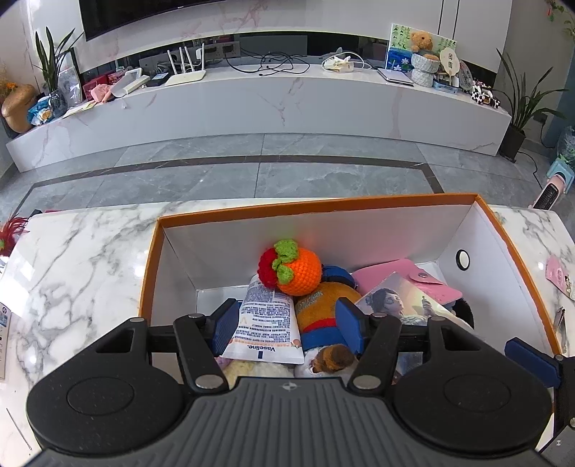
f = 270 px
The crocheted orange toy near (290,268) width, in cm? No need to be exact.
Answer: Best guess: 5 cm.
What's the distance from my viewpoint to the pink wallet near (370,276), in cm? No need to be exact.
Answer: It's roughly 25 cm from the lens.
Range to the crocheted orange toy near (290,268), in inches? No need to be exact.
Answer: It's roughly 8 in from the lens.
